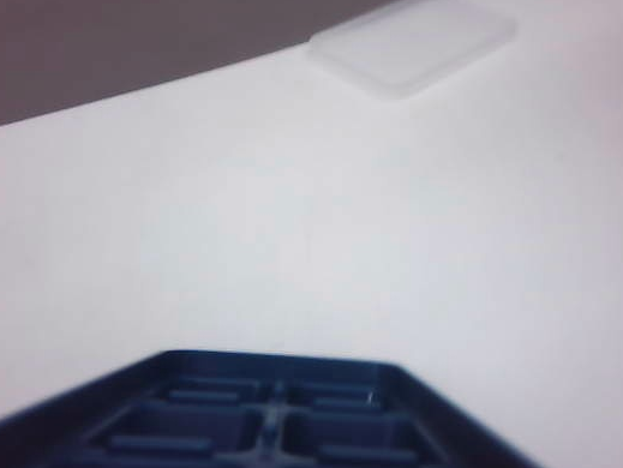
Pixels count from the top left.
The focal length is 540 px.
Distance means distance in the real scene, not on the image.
> Report the point-to-point distance between point x=149, y=274 and point x=19, y=100. Reply in plain English.
I get 12.4 cm.
> Could you estimate how far point x=299, y=88 is from the camera? Reply in plain English.
27.6 cm or so.
> Estimate how far from the lens point x=19, y=100 is. Reply in plain English.
It's about 25.1 cm away.
> Estimate depth: point x=592, y=267. Reply in plain English.
Close to 19.3 cm.
> How far is point x=31, y=346 located from point x=385, y=88? Reply in plain English.
My estimate is 19.8 cm.
> Tell me by how much point x=385, y=88 is farther from the camera than point x=149, y=274. Reply in plain English.
Around 9.2 cm deeper.
> What distance separates point x=31, y=346 from the camera? Reply in plain English.
Somewhere near 16.4 cm.
